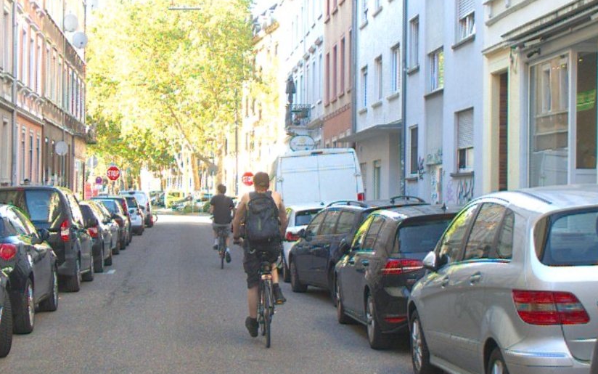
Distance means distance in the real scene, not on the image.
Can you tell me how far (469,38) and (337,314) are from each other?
33.5 feet

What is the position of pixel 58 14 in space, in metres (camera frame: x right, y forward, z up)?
(-11.26, 54.31, 7.73)

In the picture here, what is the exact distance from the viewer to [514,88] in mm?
21580

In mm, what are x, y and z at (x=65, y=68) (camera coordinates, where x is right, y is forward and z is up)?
(-11480, 56958, 5536)

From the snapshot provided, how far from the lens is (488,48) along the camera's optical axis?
23.0 meters

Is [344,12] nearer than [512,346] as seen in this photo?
No

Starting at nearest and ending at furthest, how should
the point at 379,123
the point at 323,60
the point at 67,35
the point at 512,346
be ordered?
the point at 512,346 → the point at 379,123 → the point at 323,60 → the point at 67,35

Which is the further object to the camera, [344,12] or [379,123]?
[344,12]

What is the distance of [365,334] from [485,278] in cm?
567

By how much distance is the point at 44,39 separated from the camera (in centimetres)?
4873

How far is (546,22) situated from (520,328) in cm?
1210

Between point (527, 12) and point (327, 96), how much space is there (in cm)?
2848

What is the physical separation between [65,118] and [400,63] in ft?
90.6

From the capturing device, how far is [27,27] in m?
43.5

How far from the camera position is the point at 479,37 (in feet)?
79.2

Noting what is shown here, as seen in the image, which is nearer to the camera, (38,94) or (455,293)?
(455,293)

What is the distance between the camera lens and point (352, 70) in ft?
139

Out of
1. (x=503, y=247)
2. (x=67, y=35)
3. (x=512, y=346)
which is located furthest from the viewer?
(x=67, y=35)

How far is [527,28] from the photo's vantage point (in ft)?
64.9

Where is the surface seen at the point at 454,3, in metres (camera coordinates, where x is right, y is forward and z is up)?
(3.41, 26.24, 3.86)

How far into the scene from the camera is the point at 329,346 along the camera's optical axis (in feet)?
41.2

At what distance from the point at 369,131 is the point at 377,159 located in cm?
284

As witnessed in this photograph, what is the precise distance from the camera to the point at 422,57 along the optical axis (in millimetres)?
29662
